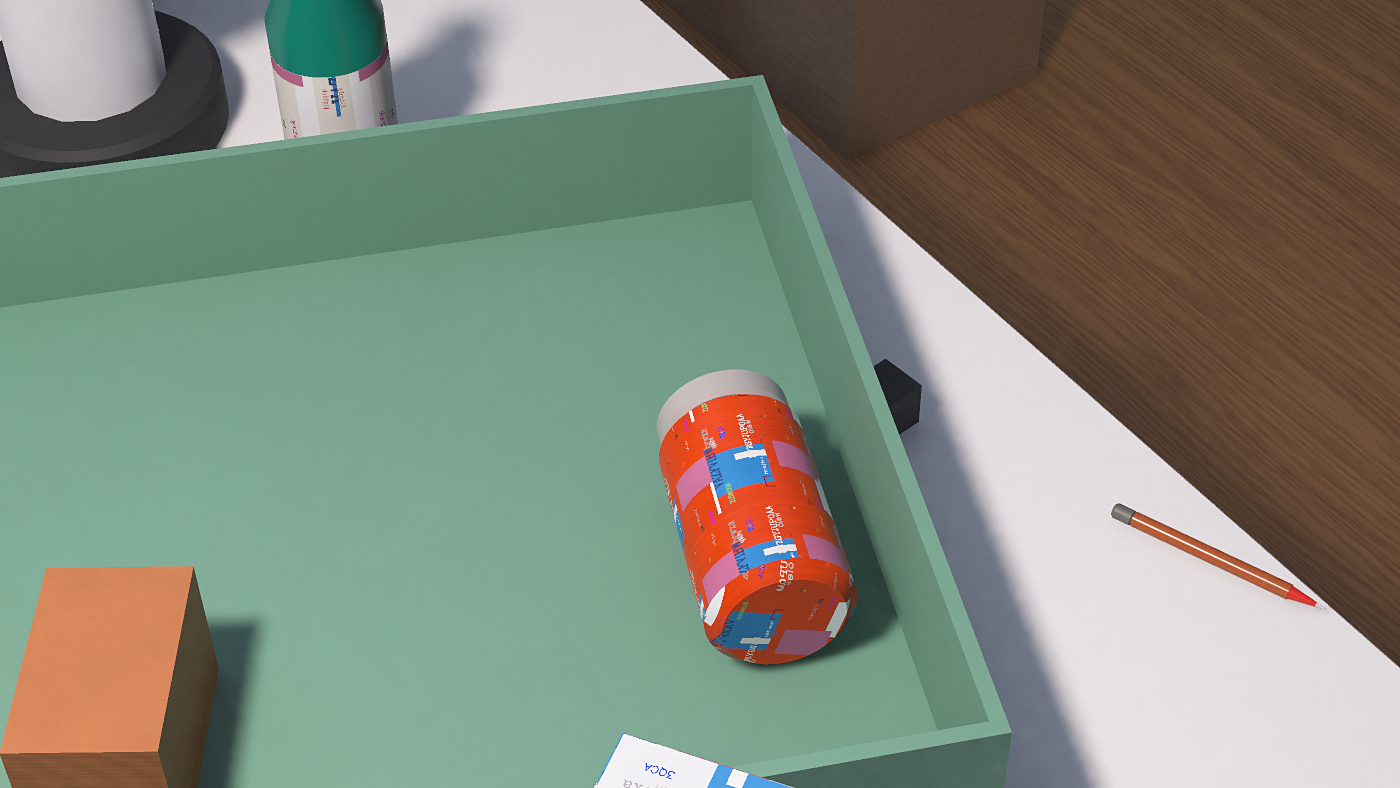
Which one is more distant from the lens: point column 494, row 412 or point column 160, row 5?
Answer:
point column 160, row 5
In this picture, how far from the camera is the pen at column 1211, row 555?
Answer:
98.6 centimetres
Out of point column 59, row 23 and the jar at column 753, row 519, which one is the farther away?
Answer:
point column 59, row 23
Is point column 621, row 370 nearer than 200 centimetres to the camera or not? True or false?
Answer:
true
